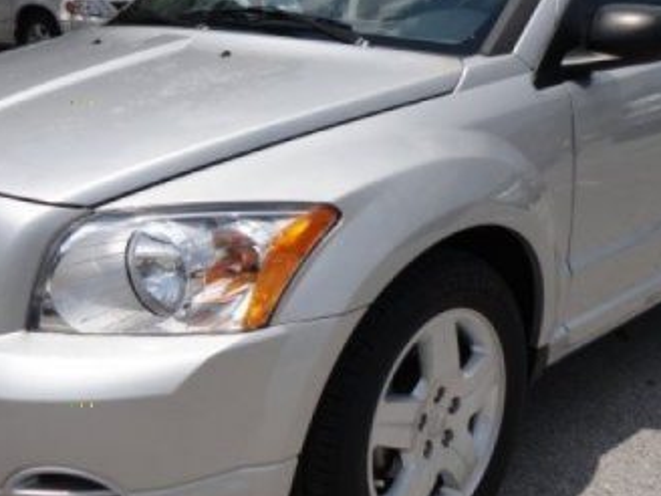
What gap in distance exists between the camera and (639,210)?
127 inches

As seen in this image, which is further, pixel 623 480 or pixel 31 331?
pixel 623 480

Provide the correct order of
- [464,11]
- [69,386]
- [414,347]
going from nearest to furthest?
[69,386], [414,347], [464,11]

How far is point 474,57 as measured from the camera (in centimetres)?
276

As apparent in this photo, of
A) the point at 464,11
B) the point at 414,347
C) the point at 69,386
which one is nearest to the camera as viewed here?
the point at 69,386

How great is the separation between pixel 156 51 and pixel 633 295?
1.64m

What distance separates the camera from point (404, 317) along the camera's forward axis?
235cm

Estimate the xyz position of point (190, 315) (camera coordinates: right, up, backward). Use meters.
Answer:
(-0.27, -0.13, -2.08)

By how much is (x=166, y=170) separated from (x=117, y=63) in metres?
0.88

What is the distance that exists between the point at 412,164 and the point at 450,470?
31.1 inches

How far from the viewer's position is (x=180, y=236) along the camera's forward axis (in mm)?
2098

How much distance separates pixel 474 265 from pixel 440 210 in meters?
0.24

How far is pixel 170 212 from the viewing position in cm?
211

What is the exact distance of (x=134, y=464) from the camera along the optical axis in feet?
6.74

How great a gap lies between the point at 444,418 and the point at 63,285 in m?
1.00

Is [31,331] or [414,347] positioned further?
[414,347]

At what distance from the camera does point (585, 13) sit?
3039 mm

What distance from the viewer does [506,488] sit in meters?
3.04

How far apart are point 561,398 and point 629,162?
3.00 ft

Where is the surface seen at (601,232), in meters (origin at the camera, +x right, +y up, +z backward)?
(0.78, 0.04, -3.08)

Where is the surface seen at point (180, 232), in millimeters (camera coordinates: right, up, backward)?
(-296, 30, -2103)

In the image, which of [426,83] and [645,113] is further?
[645,113]

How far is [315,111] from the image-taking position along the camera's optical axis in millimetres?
2417
